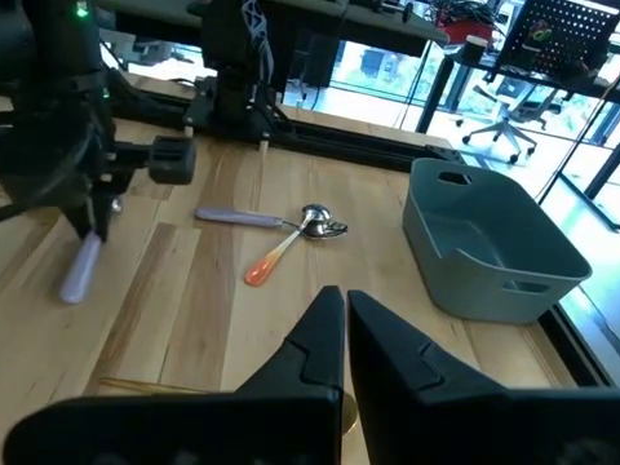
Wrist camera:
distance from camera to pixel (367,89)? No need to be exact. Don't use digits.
Three hundred fifty-one centimetres
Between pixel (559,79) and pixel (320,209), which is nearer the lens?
Pixel (320,209)
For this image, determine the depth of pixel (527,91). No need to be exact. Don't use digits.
Three hundred twenty-six centimetres
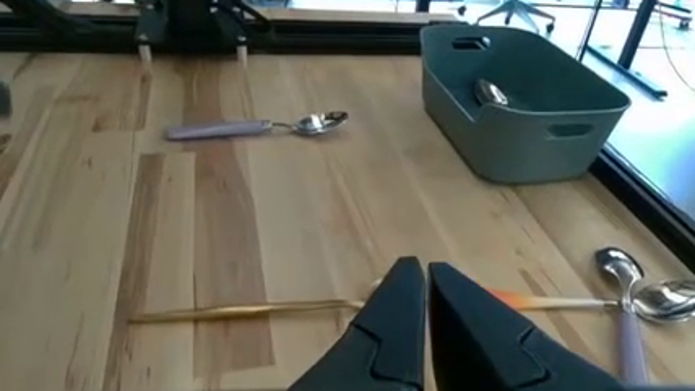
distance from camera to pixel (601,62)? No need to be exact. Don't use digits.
Three hundred thirty-one centimetres
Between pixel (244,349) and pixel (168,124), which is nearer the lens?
Pixel (244,349)
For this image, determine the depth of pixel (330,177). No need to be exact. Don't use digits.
Forty-five centimetres
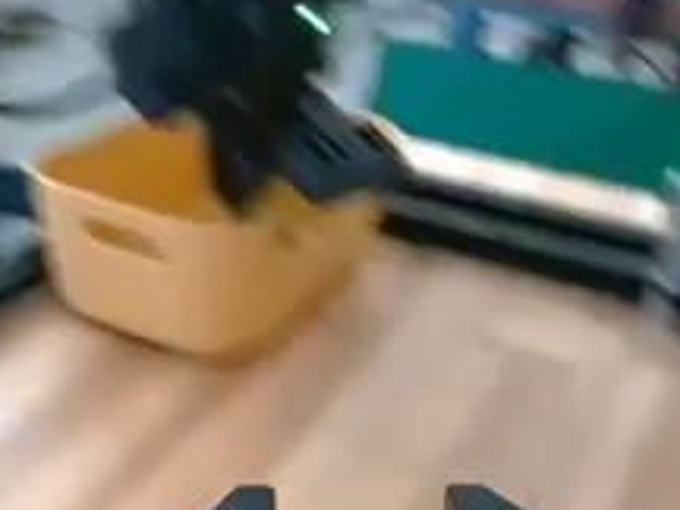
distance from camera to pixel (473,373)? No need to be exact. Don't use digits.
Fifty-three centimetres
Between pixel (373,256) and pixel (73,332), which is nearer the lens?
Pixel (73,332)
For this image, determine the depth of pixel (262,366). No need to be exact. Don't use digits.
Fifty-one centimetres
